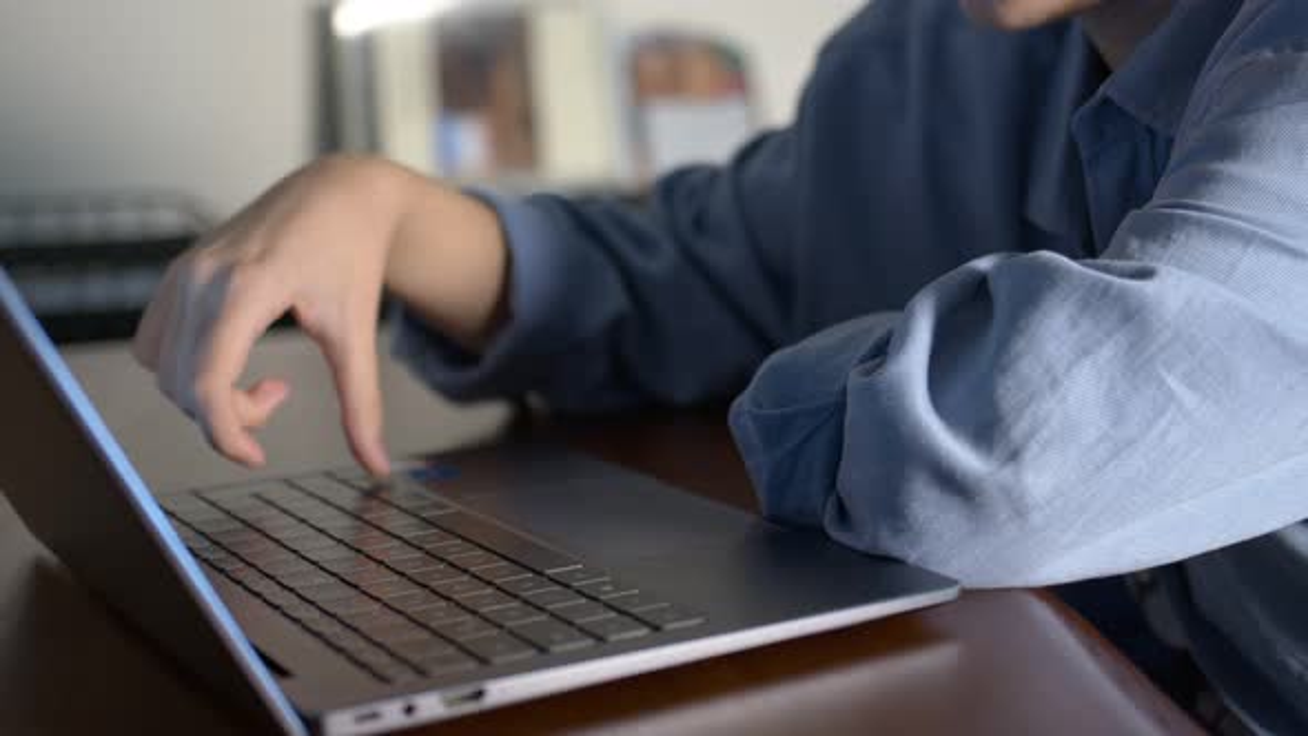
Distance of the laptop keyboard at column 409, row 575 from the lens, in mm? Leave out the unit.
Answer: 770
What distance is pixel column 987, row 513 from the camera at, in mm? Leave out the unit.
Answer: 750
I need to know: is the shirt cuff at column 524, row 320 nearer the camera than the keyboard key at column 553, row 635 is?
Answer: no
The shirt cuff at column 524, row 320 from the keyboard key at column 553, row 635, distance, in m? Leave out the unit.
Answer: 0.397
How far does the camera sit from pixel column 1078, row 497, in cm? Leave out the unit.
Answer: 74.8
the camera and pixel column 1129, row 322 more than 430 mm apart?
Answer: yes
